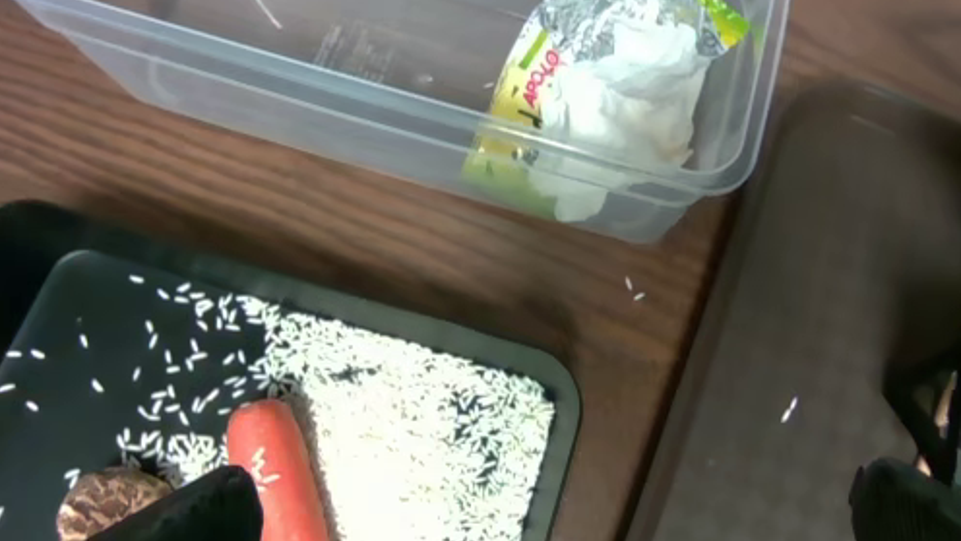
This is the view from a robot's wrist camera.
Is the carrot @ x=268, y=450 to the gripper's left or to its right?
left
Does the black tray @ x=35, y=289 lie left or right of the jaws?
left
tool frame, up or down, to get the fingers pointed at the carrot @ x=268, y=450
down
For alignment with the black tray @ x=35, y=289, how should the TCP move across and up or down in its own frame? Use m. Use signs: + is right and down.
-0.244, 0.062
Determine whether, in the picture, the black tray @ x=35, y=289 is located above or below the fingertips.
above
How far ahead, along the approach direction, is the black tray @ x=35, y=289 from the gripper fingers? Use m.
0.187
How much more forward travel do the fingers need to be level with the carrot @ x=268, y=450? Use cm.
12.7
